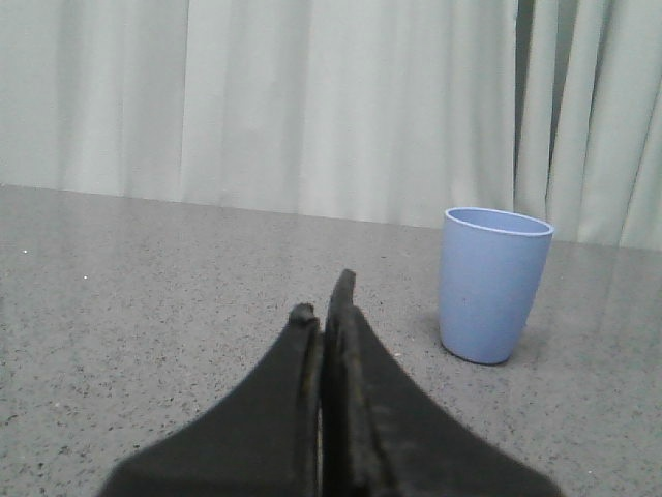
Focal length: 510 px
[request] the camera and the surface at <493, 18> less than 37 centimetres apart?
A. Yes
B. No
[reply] B
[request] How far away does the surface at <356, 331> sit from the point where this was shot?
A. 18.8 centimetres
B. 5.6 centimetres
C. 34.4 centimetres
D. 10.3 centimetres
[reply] D
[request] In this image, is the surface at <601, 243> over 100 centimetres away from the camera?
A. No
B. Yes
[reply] A
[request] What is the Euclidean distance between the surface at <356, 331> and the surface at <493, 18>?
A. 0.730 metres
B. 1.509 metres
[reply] A
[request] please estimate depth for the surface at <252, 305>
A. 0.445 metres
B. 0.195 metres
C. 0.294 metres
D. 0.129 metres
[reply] A
